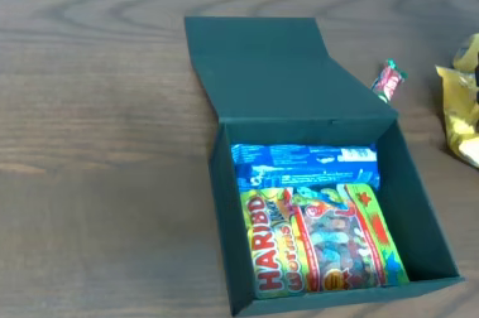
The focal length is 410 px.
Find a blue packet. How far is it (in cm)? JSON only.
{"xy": [274, 167], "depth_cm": 45.0}
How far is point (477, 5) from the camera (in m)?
0.664
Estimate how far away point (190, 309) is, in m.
0.401
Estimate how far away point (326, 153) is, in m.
0.465
